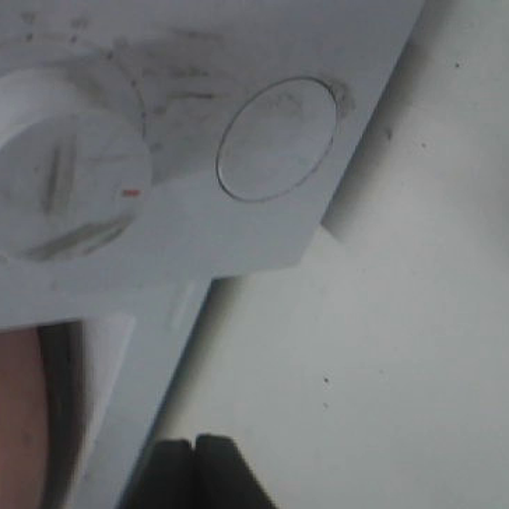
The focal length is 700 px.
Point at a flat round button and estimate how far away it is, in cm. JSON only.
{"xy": [276, 137], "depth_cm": 17.6}
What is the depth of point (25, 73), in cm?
13.3
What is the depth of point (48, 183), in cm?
13.5
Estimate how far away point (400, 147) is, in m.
0.20
